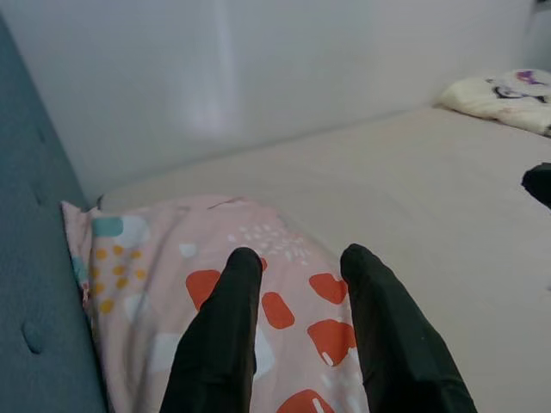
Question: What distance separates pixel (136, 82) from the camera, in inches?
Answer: 32.2

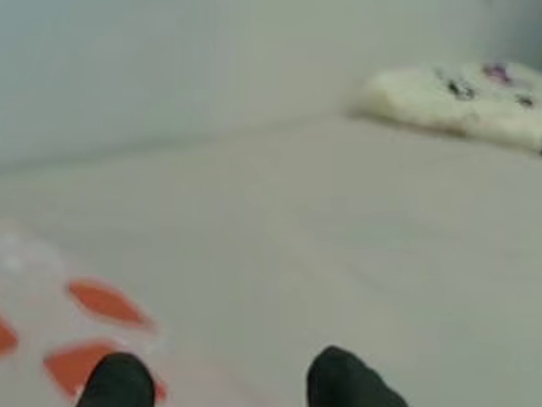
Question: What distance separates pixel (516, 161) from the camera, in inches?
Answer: 46.5

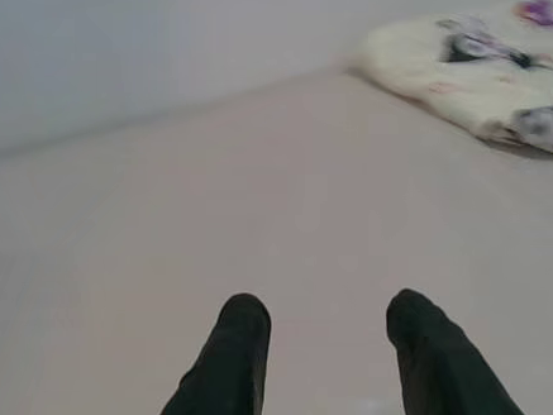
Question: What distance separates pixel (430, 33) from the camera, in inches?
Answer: 42.2

